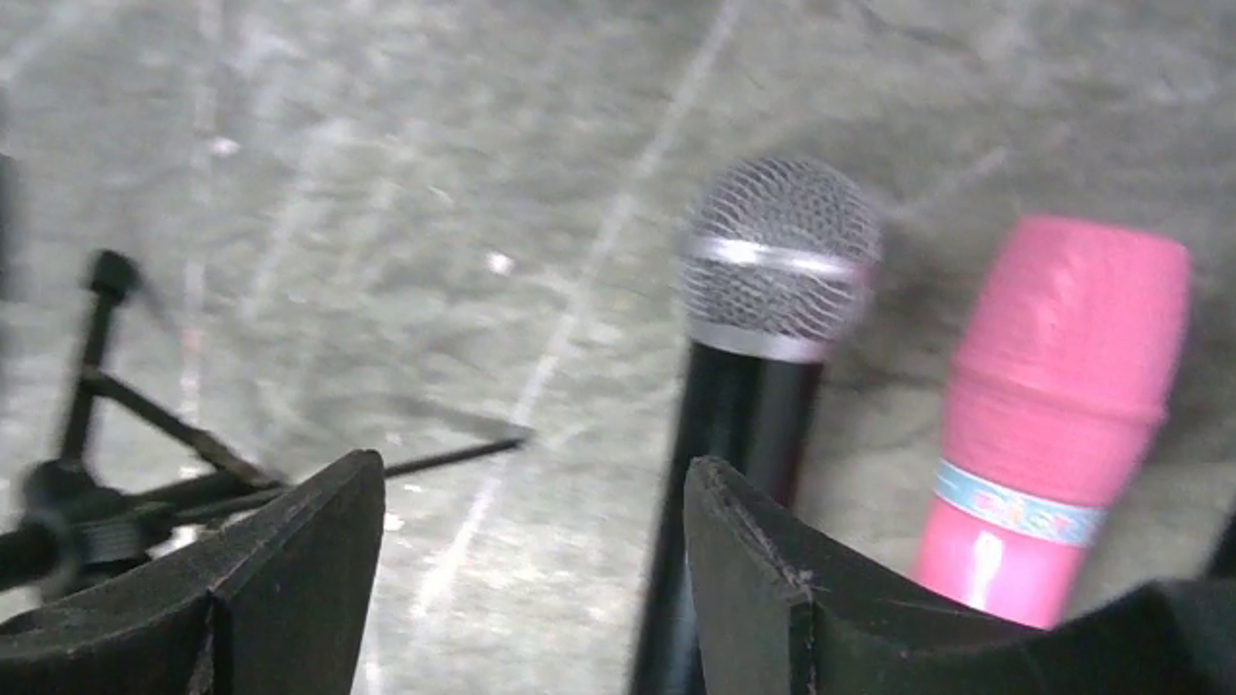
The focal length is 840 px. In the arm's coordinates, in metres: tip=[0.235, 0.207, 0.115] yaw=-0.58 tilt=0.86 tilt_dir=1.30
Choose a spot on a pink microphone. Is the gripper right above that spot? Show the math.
Pink microphone: at (1066, 392)
Going straight down, the gripper lands at: (672, 408)
Error right in the image ≈ 0.096 m
Error up in the image ≈ 0.011 m
Image right, in the arm's axes = (cos(yaw), sin(yaw)) = (cos(-0.58), sin(-0.58)) = (0.836, -0.548)
Image up, in the arm's axes = (-sin(yaw), cos(yaw)) = (0.548, 0.836)
Move = error right · image right + error up · image up = 0.096 · (0.836, -0.548) + 0.011 · (0.548, 0.836) = (0.086, -0.043) m
Goal = tip + move = (0.235, 0.207) + (0.086, -0.043) = (0.321, 0.164) m
Length of the move = √(0.086² + (-0.043)²) = 0.096 m
Lined up (within 0.02 m)? 0.096 ≥ 0.02, so no
